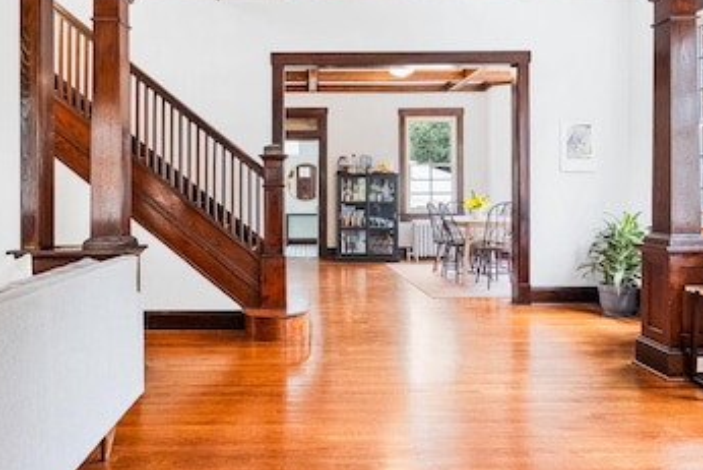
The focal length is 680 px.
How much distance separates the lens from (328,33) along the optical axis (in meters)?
7.00

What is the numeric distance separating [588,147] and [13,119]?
5564mm

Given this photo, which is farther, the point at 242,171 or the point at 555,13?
the point at 555,13

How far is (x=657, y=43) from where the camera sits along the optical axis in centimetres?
448

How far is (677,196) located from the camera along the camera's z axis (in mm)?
4332

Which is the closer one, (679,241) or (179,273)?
(679,241)

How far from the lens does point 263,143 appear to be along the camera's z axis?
21.4ft

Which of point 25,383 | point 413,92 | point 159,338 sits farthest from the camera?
point 413,92

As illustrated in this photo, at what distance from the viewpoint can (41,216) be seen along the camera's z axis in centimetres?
402

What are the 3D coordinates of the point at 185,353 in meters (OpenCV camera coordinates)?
(-1.21, 0.86, 4.92)

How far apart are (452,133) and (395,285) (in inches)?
176

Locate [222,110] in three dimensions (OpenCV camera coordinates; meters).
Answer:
(-1.25, -1.20, 6.46)

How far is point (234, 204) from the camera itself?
6.23 m

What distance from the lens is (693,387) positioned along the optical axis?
13.4 feet

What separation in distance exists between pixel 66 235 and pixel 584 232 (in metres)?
5.17

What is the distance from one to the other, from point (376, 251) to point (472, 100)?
310cm

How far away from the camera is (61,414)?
2.21 m

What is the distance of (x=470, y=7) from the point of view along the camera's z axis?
23.3 ft

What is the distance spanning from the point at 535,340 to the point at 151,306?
3239 millimetres

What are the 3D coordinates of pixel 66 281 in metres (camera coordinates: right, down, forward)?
(-1.01, 0.16, 2.34)

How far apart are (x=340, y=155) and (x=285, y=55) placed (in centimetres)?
529

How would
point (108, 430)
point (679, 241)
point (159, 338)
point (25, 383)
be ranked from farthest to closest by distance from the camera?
1. point (159, 338)
2. point (679, 241)
3. point (108, 430)
4. point (25, 383)
